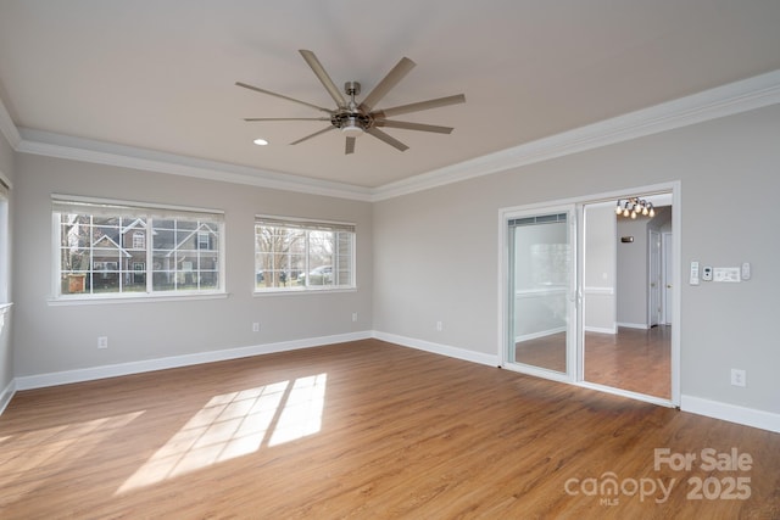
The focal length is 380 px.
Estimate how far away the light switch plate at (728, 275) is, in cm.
311.1
